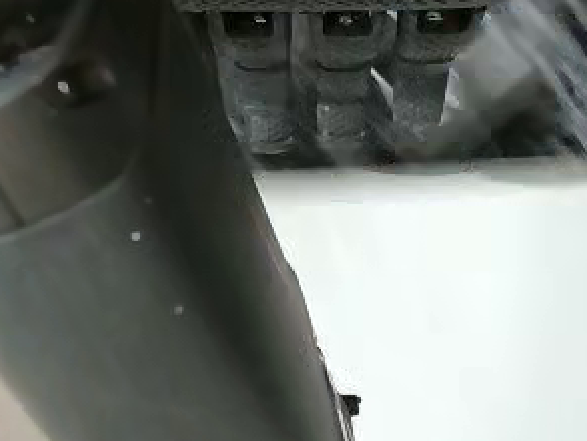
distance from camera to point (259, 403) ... 7 cm.
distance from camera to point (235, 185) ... 6 cm.
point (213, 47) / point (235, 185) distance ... 9 cm.
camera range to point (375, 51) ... 14 cm.
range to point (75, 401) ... 6 cm.
